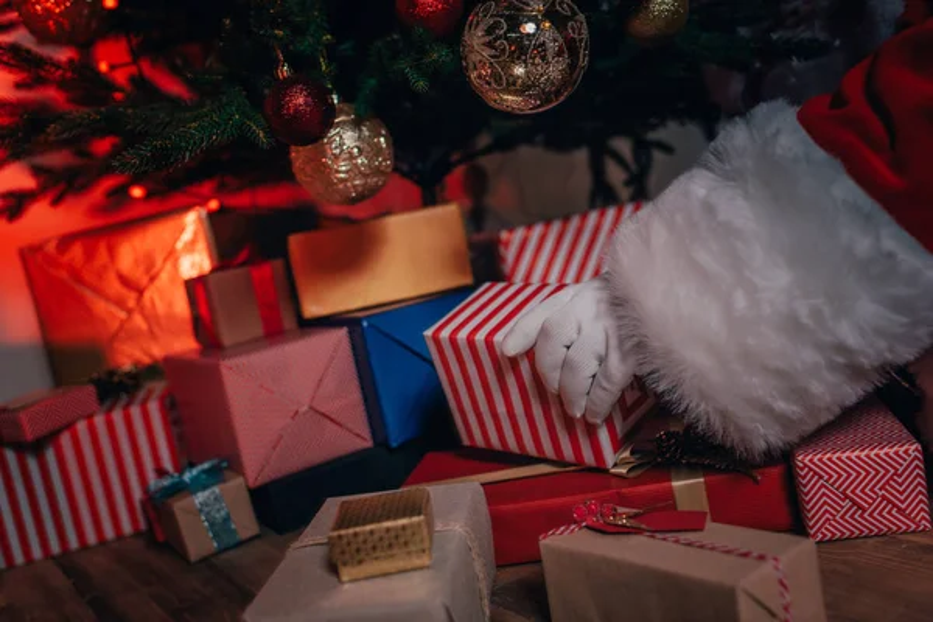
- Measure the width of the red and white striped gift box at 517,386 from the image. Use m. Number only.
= 0.161
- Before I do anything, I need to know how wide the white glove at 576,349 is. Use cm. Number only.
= 10.5
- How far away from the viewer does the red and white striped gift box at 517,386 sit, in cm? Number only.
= 100.6
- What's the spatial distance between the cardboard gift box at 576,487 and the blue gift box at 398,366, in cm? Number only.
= 27.1
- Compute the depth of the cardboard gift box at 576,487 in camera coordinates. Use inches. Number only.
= 38.3
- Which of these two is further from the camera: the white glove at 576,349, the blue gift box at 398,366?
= blue gift box
